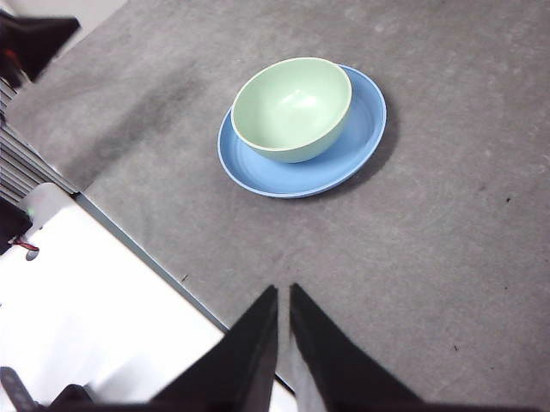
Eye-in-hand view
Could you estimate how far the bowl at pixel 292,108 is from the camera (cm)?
47.1 cm
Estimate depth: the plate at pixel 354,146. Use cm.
43.0 cm
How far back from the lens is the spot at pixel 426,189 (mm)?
386 mm
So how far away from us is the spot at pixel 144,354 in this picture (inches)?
14.8 in
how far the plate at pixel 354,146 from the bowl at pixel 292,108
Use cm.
9.5 cm
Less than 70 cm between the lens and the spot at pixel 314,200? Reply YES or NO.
YES
